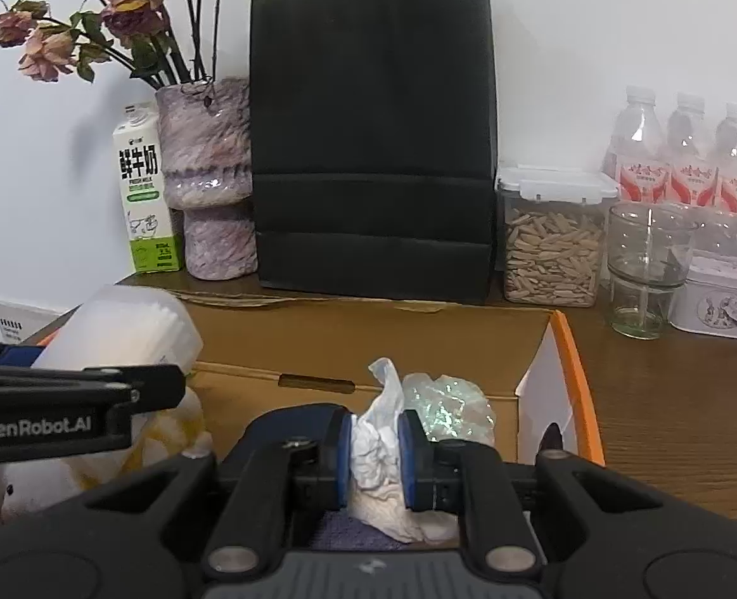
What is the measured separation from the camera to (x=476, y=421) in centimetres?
22.7

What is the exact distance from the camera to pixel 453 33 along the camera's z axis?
0.37 m

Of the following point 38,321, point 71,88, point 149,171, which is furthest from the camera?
point 38,321

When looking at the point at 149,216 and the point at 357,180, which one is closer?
the point at 357,180

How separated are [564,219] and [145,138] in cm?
50.9

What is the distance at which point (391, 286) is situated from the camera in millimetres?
486

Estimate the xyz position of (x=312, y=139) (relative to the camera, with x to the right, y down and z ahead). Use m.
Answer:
(-0.057, -0.163, 0.461)

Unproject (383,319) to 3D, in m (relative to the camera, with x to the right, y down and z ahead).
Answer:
(0.010, 0.013, 0.312)

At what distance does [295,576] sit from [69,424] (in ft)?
0.33

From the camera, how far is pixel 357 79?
0.42 meters

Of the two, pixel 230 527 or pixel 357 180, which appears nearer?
pixel 230 527

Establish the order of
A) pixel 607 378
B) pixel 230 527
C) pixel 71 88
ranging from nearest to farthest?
pixel 230 527 → pixel 607 378 → pixel 71 88

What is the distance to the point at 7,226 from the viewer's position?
86.2 centimetres

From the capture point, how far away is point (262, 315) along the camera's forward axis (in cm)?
33.6

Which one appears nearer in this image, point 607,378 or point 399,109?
point 607,378

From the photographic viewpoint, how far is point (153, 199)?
1.872ft

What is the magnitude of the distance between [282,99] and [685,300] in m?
0.45

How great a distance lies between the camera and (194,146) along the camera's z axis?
0.49m

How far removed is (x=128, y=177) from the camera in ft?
1.84

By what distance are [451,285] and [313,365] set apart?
7.24 inches

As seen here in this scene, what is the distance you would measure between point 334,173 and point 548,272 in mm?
235

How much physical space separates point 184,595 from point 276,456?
0.04 metres

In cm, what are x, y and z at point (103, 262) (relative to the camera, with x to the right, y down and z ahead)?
(-49.6, -7.1, 78.4)
